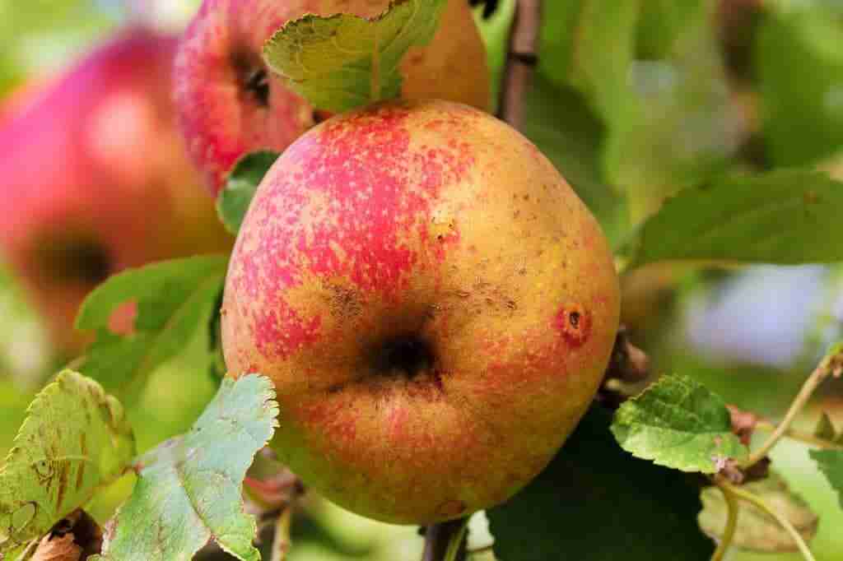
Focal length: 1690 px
Prompt: Width of the ripe apple @ (421, 309) please. Answer in centimetres. Answer in a sentence.
Response: A grasp on the ripe apple @ (421, 309) requires a jaw opening of about 7.4 centimeters.

Prompt: The ripe apple @ (421, 309) is how far from the camera in centimetres? Answer in a sentence.
Response: In camera coordinates, the ripe apple @ (421, 309) has a depth of 31.5 centimeters.

